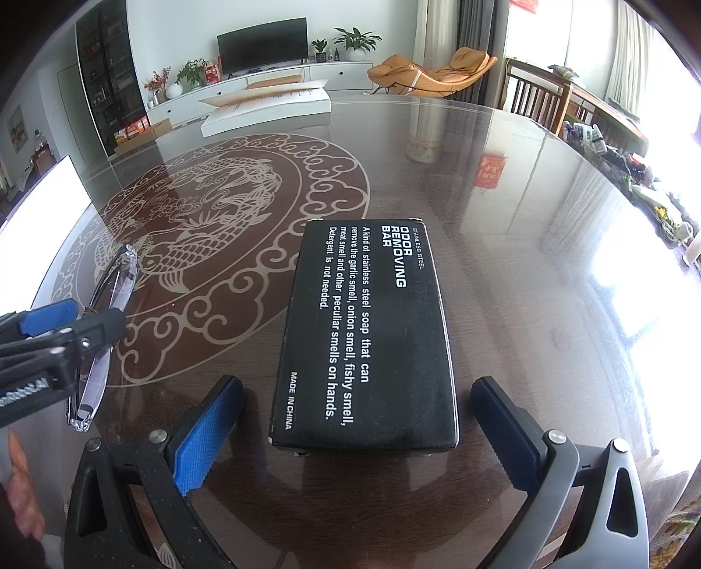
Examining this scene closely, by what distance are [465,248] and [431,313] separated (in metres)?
0.09

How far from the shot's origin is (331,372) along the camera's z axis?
0.269 ft

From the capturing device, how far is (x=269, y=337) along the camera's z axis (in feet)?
0.42

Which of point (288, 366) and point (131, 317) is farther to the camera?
point (131, 317)

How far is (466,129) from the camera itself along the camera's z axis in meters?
0.31

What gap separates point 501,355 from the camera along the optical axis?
4.75 inches

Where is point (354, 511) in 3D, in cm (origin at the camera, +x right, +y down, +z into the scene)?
(0.0, 8.4, 8.3)

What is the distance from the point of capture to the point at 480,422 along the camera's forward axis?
3.74 inches

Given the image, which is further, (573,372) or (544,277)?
(544,277)

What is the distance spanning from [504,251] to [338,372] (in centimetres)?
14.5

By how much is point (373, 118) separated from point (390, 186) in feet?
0.65

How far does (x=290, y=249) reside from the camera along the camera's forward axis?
0.16 m

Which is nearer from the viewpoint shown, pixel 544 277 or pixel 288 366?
pixel 288 366

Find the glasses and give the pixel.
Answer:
(118, 285)

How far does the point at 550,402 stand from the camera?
104 millimetres

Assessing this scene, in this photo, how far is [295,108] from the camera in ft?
1.05

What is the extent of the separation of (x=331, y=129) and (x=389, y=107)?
0.15 meters

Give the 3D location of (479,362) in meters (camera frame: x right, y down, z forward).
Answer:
(0.061, 0.030, 0.119)
